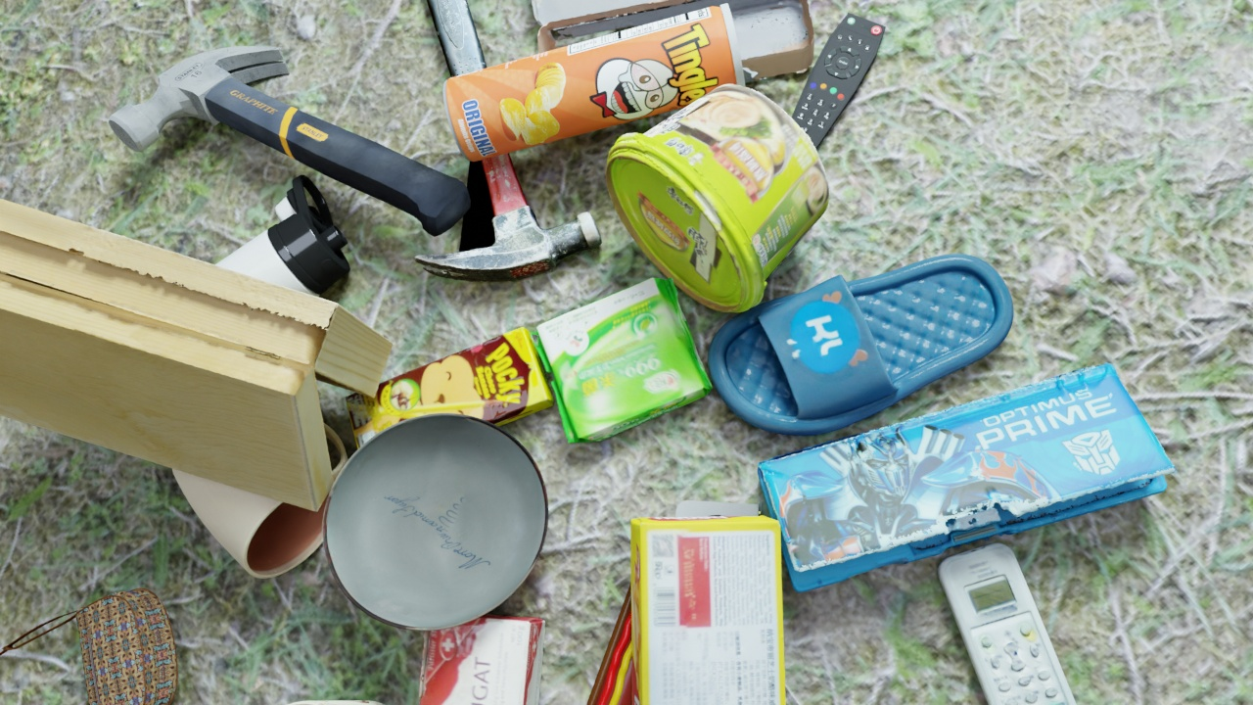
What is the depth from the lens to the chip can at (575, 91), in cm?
65.6
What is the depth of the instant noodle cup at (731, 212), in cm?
62.2
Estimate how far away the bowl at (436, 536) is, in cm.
63.0
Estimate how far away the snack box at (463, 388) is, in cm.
67.5
